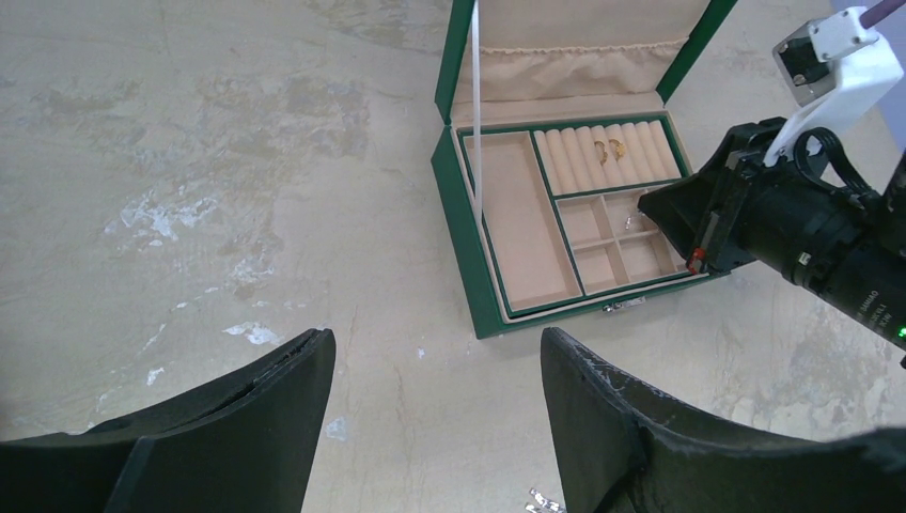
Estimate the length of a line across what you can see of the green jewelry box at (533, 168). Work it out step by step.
Actual size ≈ 23.8 cm
Edges: (434, 168), (689, 168)
Size in the image = 689 - 434 = 255 px
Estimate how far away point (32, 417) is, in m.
0.295
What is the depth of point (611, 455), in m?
0.082
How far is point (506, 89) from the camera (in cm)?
37.8
